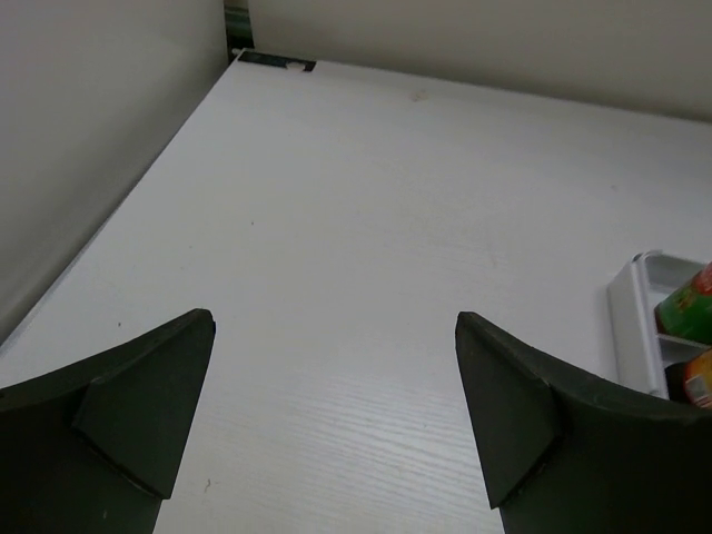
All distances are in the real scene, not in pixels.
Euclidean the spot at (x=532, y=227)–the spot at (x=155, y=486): 42.1cm.
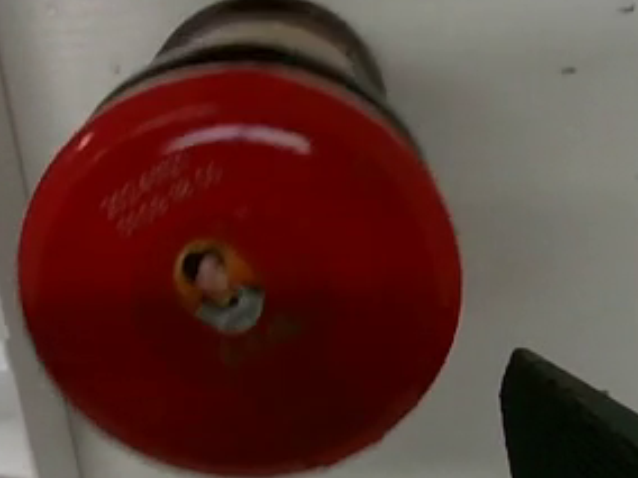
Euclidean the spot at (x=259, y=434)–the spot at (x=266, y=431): 0.1cm.
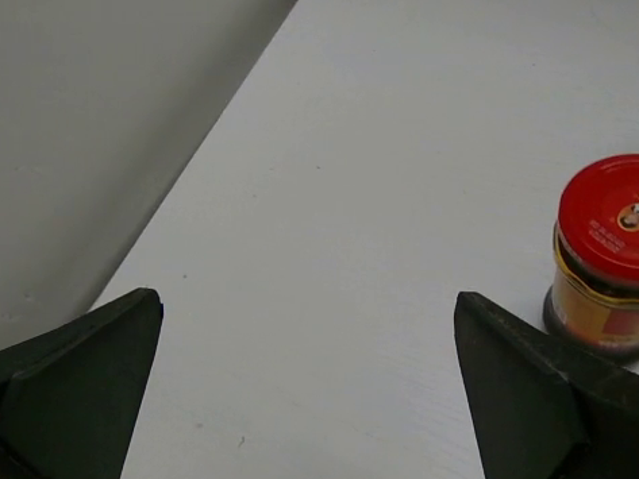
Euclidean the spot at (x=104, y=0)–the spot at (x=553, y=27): 39.7cm.
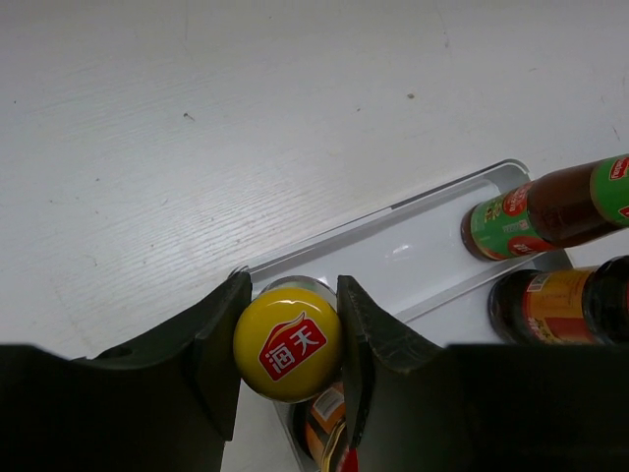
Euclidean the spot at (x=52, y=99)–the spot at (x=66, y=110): 1.4cm.
